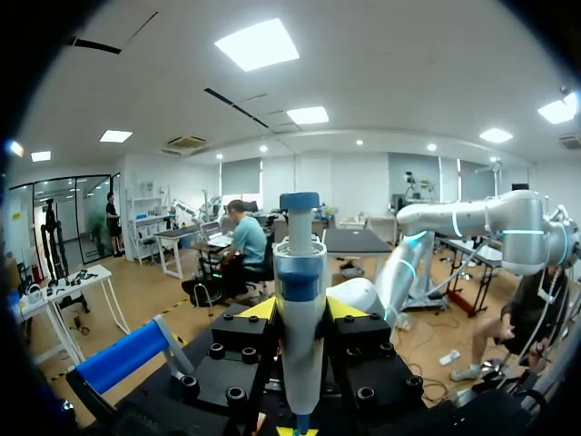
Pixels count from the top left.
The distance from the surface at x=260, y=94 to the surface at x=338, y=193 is 11.6 feet.
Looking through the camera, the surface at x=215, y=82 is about 5.1 feet away.
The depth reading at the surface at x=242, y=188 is 18.7 feet.
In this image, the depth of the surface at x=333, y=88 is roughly 6.3 feet.
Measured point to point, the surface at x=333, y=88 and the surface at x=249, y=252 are 7.2 feet apart.
